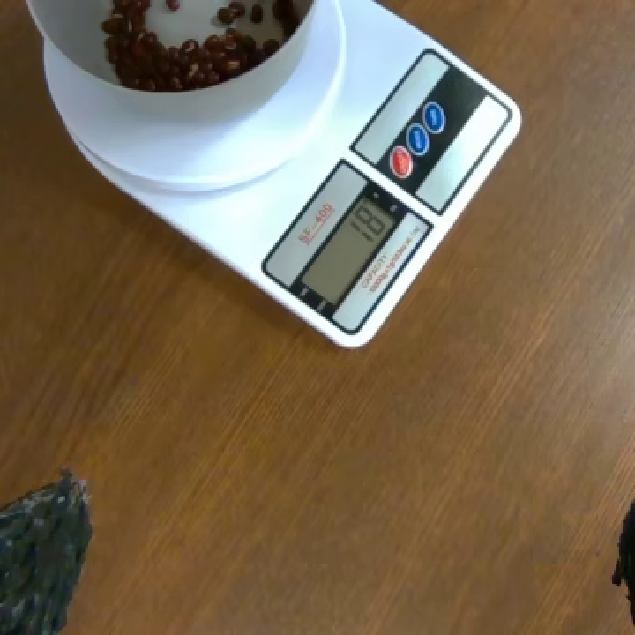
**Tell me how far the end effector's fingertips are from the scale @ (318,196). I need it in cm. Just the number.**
20.6

